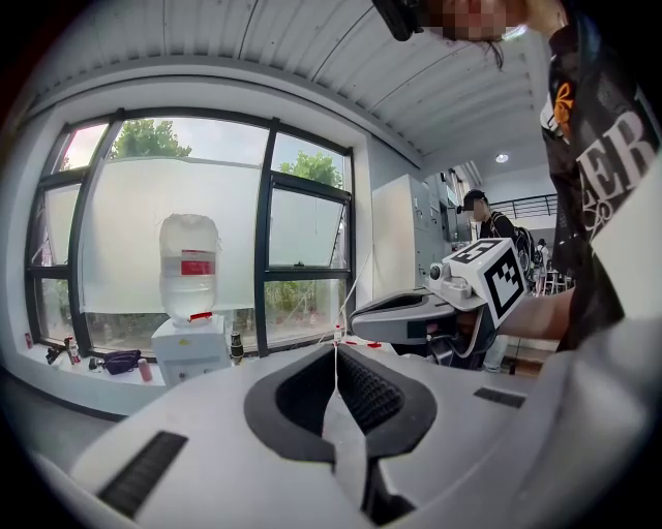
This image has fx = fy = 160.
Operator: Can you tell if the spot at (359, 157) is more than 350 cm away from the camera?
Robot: Nope
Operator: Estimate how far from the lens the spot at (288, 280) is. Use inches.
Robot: 50.8 in
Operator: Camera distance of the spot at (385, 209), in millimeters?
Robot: 1297 mm
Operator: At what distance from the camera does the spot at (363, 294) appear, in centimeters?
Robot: 152.8 cm
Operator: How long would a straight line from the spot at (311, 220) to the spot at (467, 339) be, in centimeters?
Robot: 145.9 cm
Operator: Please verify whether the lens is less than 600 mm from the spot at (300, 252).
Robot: Nope
